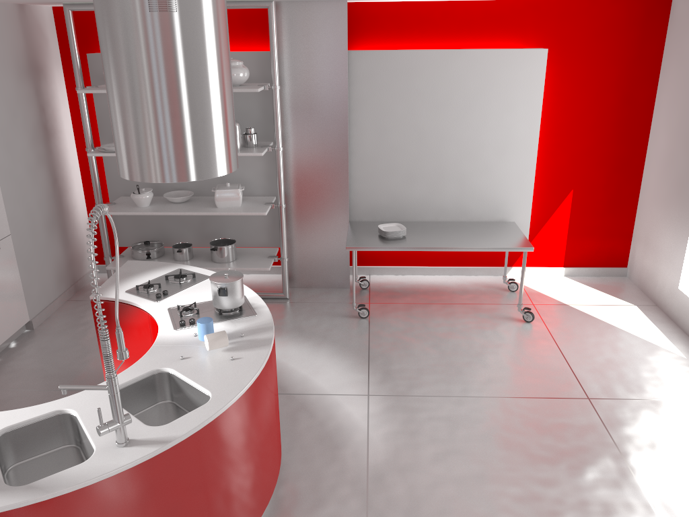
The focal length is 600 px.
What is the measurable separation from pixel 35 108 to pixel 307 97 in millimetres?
2343

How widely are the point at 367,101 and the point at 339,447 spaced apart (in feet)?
9.98

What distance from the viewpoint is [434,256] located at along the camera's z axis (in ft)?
20.0

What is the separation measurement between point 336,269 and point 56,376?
259cm

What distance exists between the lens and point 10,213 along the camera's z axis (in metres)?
4.80

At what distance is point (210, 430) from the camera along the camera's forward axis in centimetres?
247

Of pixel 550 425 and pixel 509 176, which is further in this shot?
pixel 509 176

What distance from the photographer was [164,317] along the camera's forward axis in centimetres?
332

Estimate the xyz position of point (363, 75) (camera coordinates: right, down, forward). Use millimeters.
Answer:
(167, -1600, 5206)

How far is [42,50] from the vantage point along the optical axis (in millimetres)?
5255

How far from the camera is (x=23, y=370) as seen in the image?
4493 millimetres

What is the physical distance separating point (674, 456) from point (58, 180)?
536cm

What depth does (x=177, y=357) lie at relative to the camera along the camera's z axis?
9.56 ft

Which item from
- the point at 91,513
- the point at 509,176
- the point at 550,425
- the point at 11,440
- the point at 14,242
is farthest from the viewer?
the point at 509,176

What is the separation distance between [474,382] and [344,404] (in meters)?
0.96

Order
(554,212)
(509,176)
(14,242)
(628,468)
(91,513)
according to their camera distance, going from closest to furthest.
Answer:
(91,513) → (628,468) → (14,242) → (509,176) → (554,212)

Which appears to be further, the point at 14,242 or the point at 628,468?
the point at 14,242

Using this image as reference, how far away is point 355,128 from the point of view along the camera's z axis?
5.37 metres

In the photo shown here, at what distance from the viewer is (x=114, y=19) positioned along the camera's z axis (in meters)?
2.78

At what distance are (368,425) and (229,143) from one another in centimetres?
195

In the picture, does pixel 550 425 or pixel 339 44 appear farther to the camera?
pixel 339 44

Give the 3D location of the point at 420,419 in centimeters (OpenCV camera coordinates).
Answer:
(50, 105, 387)

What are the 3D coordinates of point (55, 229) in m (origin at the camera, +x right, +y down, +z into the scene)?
(-2.66, -0.27, 5.48)
